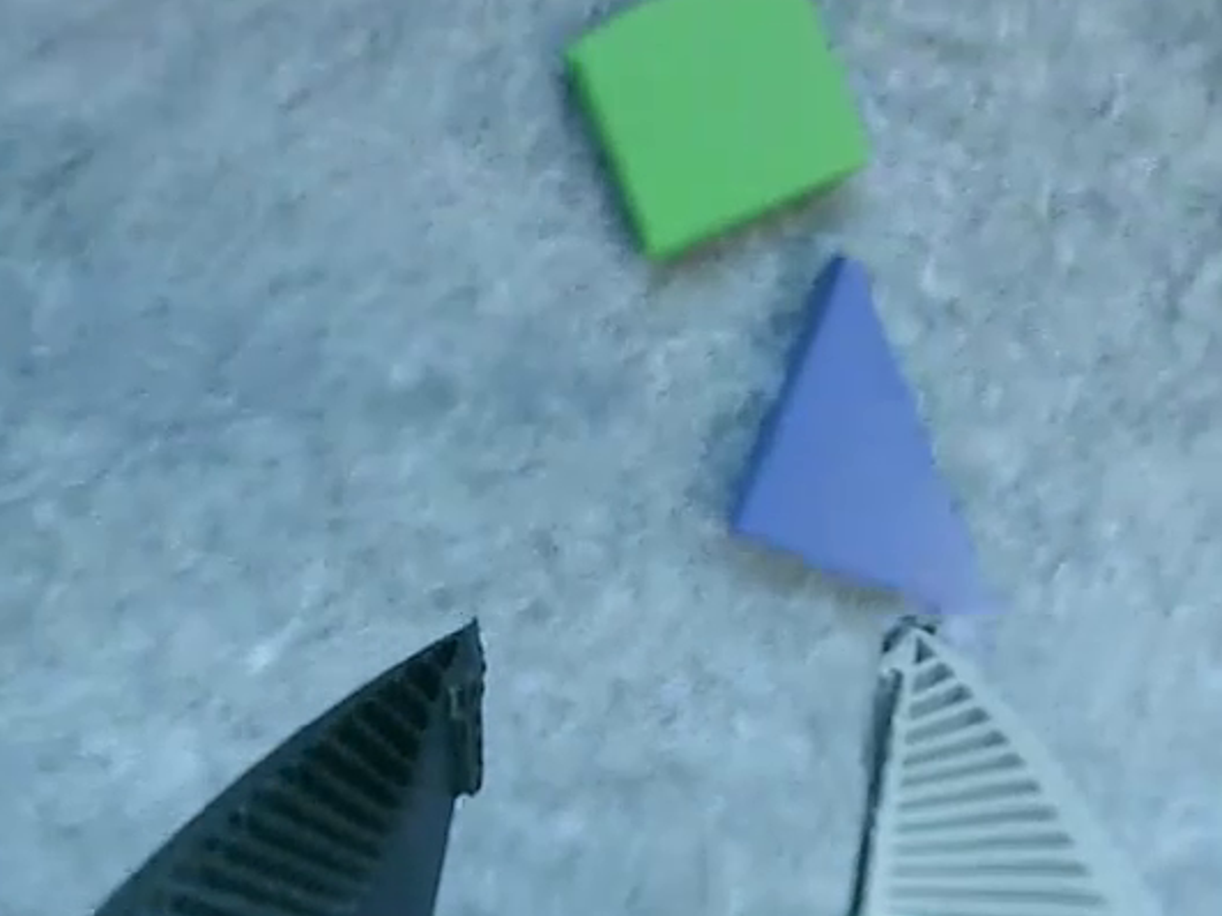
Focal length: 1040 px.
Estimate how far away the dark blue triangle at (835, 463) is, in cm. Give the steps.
Physical span ≈ 3.2 cm
Opposite edges: (731, 505), (926, 428)
Apparent span = sqrt((926 - 731)^2 + (505 - 428)^2) = 210 px
Depth = focal length * physical span / apparent span = 1040 * 3.2 / 210 = 15.8 cm
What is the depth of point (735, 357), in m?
0.17
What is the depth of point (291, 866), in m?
0.09
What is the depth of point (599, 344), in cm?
17.2
